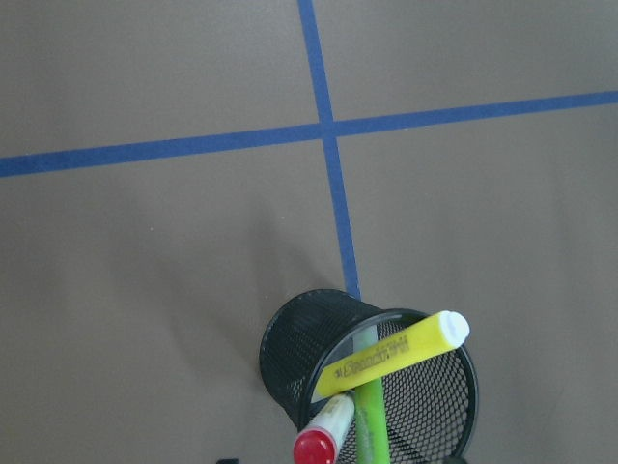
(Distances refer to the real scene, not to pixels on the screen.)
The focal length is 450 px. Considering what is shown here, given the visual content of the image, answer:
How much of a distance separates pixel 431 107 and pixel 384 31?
6.1 cm

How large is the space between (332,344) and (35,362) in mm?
164

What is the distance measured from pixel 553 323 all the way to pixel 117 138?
34.4 centimetres

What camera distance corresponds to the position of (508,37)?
337mm

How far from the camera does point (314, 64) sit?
0.289 metres

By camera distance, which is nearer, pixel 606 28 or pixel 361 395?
pixel 361 395

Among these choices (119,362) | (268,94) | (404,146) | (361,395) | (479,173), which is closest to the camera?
(361,395)

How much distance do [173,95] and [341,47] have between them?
0.113 m

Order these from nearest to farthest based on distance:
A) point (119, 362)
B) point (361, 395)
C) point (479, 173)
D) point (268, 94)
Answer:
point (361, 395), point (119, 362), point (268, 94), point (479, 173)

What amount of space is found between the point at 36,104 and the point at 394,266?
0.775 ft

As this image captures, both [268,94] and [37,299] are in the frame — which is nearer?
[37,299]

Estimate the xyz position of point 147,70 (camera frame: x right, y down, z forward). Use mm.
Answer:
(-93, -94, 258)

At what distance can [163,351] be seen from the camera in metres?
0.264

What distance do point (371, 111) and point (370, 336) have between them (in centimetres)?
15.1

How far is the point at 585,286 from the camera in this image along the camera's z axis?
36.6 cm

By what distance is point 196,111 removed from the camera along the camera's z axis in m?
0.267

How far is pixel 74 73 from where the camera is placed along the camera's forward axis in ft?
0.807

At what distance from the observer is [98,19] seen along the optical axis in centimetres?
24.9

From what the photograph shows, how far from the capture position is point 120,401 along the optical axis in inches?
10.11

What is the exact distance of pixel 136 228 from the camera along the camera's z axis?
25.8cm

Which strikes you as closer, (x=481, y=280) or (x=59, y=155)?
(x=59, y=155)

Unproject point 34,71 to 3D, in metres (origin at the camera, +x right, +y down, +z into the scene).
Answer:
(-0.148, -0.088, 0.240)

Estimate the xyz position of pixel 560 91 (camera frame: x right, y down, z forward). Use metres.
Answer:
(0.199, -0.113, 0.354)
